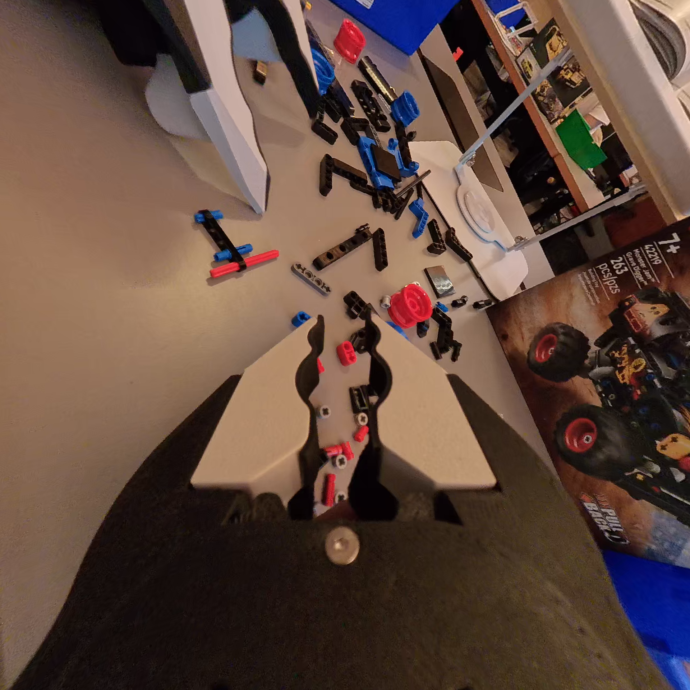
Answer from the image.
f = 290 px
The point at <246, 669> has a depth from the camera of 3.7 cm.
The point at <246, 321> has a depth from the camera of 16.1 cm.
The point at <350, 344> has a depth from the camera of 18.7 cm.
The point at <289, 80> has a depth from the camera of 25.4 cm.
